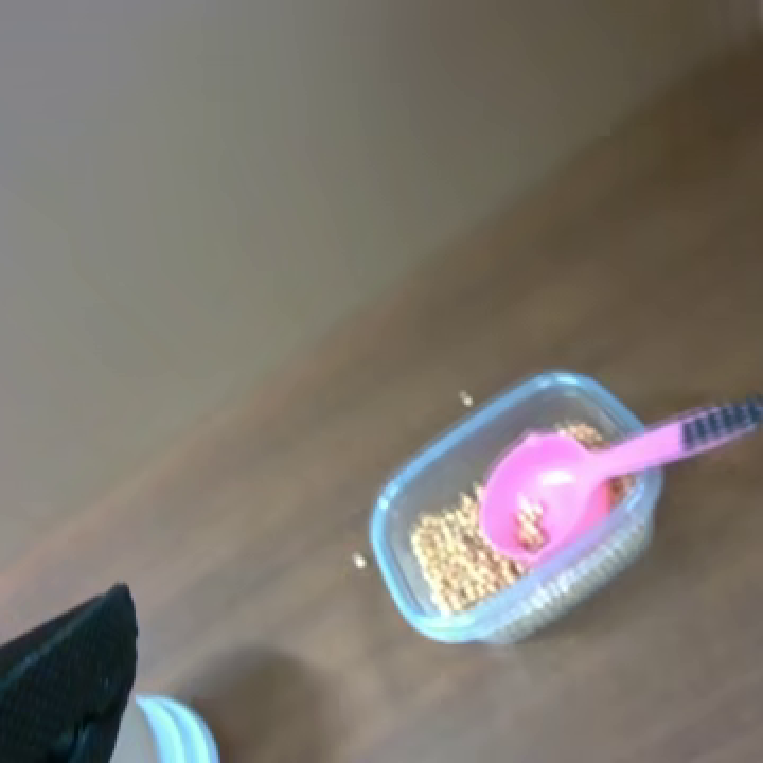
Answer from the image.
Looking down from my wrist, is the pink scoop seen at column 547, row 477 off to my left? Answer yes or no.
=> no
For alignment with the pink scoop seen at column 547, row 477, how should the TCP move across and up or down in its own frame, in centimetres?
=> right 5 cm; down 15 cm
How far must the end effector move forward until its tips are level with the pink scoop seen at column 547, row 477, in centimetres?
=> approx. 27 cm
